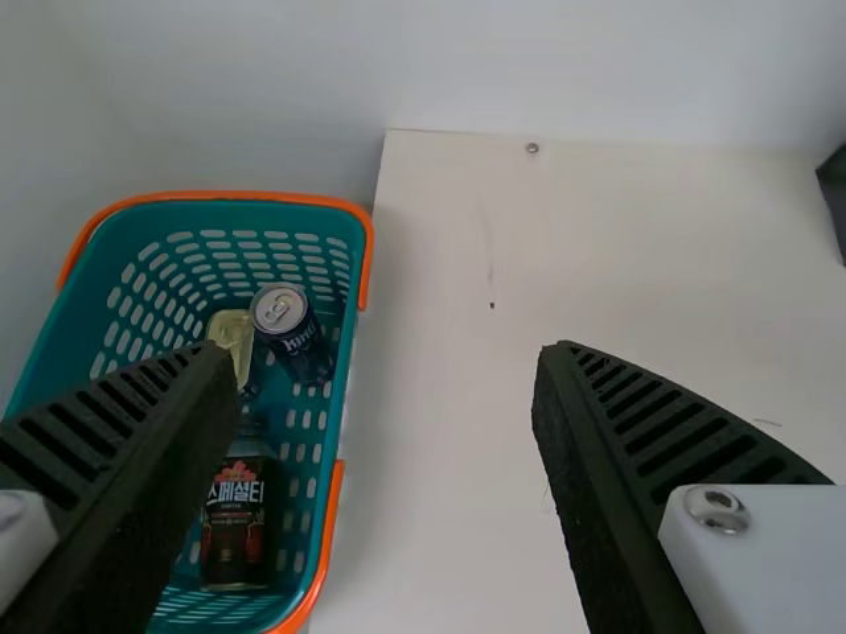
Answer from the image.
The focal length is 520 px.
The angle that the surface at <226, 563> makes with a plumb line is 82°.
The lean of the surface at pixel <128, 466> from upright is 46°.
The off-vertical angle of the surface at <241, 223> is 8°.
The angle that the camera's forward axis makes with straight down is 26°.
